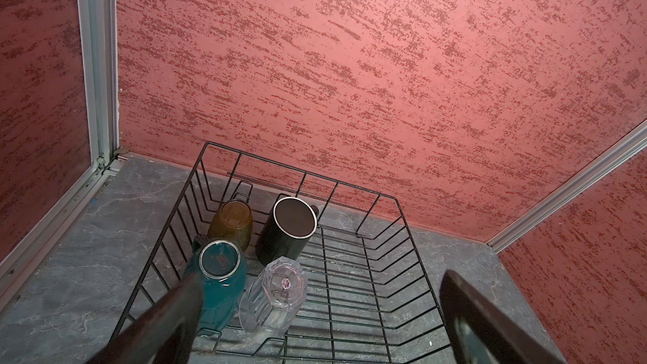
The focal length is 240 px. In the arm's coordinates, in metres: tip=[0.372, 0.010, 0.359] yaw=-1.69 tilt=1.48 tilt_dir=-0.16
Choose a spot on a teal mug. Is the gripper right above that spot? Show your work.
Teal mug: at (220, 280)
Where the gripper would land: below the image
Error right in the image ≈ -0.033 m
Error up in the image ≈ 0.101 m
Image right, in the arm's axes = (cos(yaw), sin(yaw)) = (cos(-1.69), sin(-1.69)) = (-0.119, -0.993)
Image up, in the arm's axes = (-sin(yaw), cos(yaw)) = (0.993, -0.119)
Move = error right × image right + error up × image up = -0.033 × (-0.119, -0.993) + 0.101 × (0.993, -0.119) = (0.104, 0.021) m
New position = tip + move = (0.372, 0.010) + (0.104, 0.021) = (0.476, 0.031) m
Distance to move = √(0.104² + 0.021²) = 0.106 m
Lined up (within 0.02 m)? 0.106 ≥ 0.02, so no
